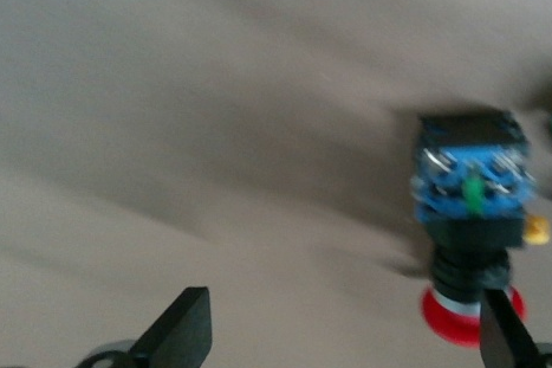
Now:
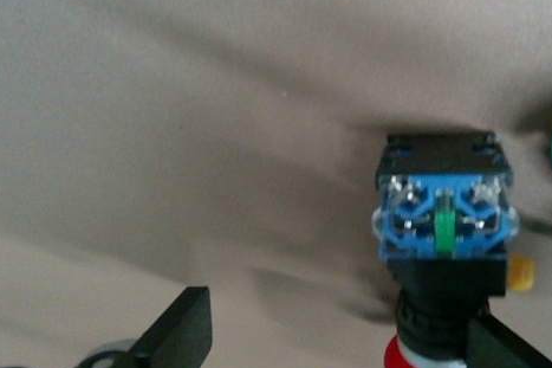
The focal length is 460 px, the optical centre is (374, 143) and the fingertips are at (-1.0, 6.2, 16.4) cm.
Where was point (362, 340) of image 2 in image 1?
[399, 291]
